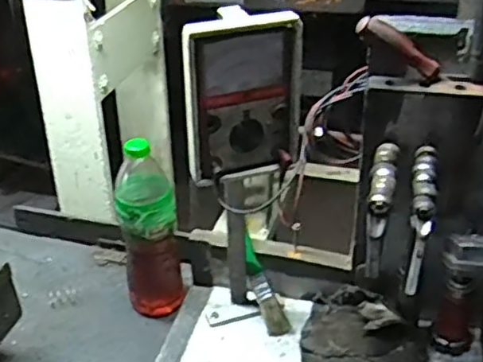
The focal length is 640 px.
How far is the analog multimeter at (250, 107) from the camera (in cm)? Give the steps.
Endpoints: (239, 6), (239, 171)
Real span ≈ 17.7 cm
Span in pixels = 171 − 6 = 165 px
Distance from the camera = focal length × real span ÷ span in pixels = 640 × 17.7 ÷ 165 = 68.7 cm
